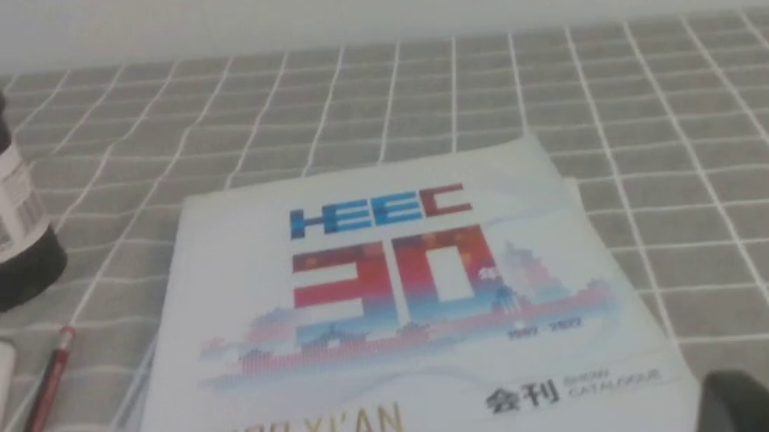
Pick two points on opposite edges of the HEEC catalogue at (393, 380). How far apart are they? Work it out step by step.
True size: about 21.1 cm
Endpoints: (141, 425), (662, 334)
Size in the image = sqrt((662 - 141)^2 + (425 - 334)^2) = 529 px
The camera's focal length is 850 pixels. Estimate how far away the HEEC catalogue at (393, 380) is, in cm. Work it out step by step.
Depth = focal length * true size / size in the image = 850 * 21.1 / 529 = 33.9 cm
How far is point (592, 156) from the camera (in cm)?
53.2
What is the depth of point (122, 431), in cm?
35.8
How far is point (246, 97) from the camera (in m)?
0.674
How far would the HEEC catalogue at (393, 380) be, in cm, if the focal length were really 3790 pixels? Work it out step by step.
Depth = focal length * true size / size in the image = 3790 * 21.1 / 529 = 151.2 cm
